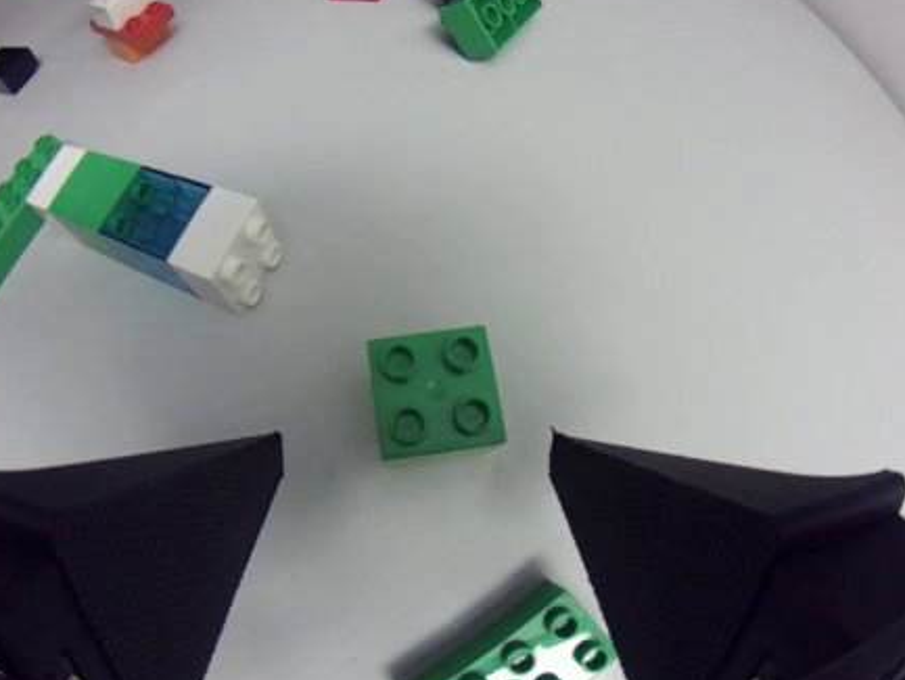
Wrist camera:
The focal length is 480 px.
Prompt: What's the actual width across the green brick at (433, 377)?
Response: 1.2 in

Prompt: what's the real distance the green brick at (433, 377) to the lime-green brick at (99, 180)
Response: 5.9 in

